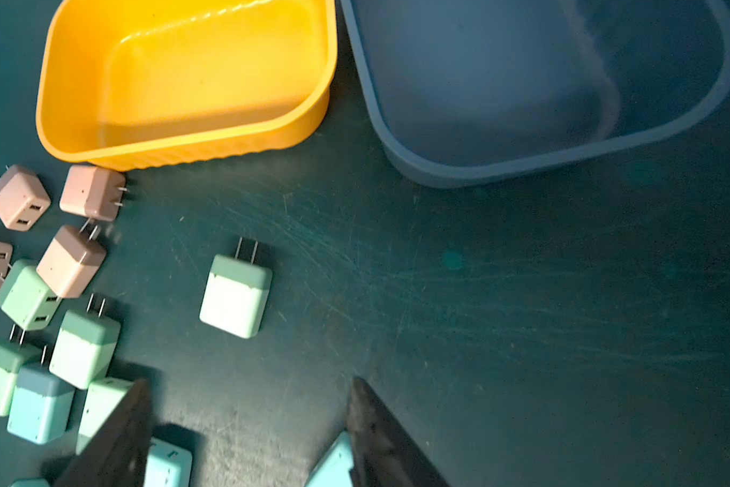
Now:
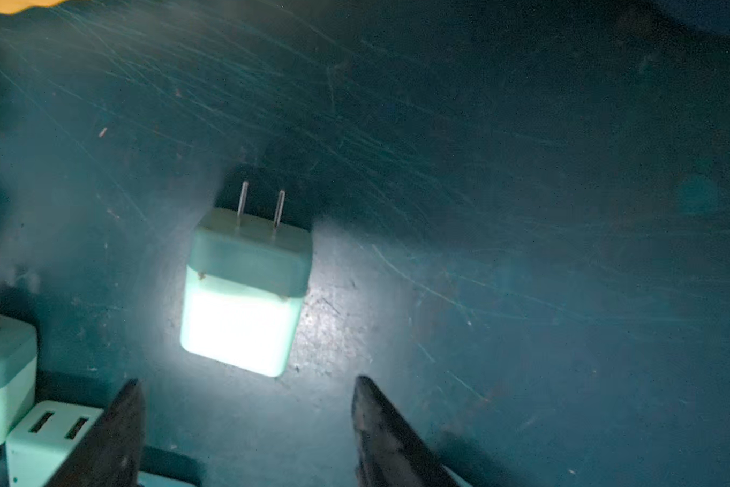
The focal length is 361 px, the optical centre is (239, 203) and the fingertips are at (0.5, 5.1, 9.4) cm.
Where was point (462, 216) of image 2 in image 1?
[346, 267]
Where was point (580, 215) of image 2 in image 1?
[401, 268]
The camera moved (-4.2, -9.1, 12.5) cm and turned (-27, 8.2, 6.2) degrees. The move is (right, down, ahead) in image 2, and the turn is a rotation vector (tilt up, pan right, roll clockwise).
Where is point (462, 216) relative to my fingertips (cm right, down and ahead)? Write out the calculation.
Match in image 1: (346, 267)
Lens distortion: small
Corrected for the turn = (346, 267) rotated by (27, -8.2, -6.2) degrees = (291, 84)
Shift in x = 291 − 462 = -171 px
Pixels from centre = 291 − 239 = 52 px
Depth = (focal length × move right − pixels from centre × move ahead) / shift = (361 × (-4.2) − 52 × 12.5) / (-171) = (-1516.2 − 650) / (-171) = -2166.2 / (-171) = 12.7 cm
Right of the camera = (x − centre x) × depth / focal length = (462 − 239) × 12.7 / 361 = 7.8 cm
Down from the camera = (y − centre y) × depth / focal length = (216 − 203) × 12.7 / 361 = 0.5 cm
Offset = (right, down, depth) − fingertips = (7.8, 0.5, 12.7) − (0.5, 5.1, 9.4) = (7.3, -4.6, 3.3) cm
Between the fingers? no
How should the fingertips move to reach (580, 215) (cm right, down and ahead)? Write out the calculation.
Match in image 1: (401, 268)
Lens distortion: small
Corrected for the turn = (401, 268) rotated by (27, -8.2, -6.2) degrees = (343, 80)
Shift in x = 343 − 580 = -237 px
Pixels from centre = 343 − 239 = 104 px
Depth = (focal length × move right − pixels from centre × move ahead) / shift = (361 × (-4.2) − 104 × 12.5) / (-237) = (-1516.2 − 1300) / (-237) = -2816.2 / (-237) = 11.9 cm
Right of the camera = (x − centre x) × depth / focal length = (580 − 239) × 11.9 / 361 = 11.2 cm
Down from the camera = (y − centre y) × depth / focal length = (215 − 203) × 11.9 / 361 = 0.4 cm
Offset = (right, down, depth) − fingertips = (11.2, 0.4, 11.9) − (0.5, 5.1, 9.4) = (10.7, -4.7, 2.5) cm
Between the fingers? no
